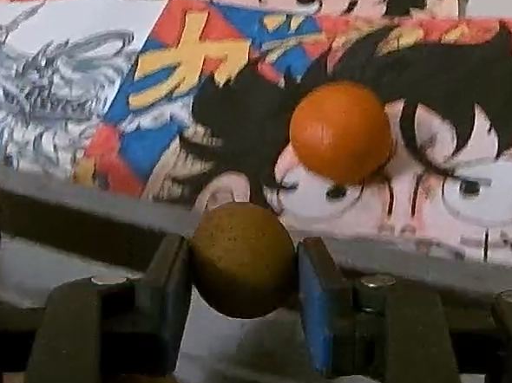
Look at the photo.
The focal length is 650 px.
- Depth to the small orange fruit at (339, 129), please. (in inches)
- The distance between the lens and the small orange fruit at (339, 129) is 8 inches.
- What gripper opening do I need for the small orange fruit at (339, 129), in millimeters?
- The width across the small orange fruit at (339, 129) works out to 33 millimeters.
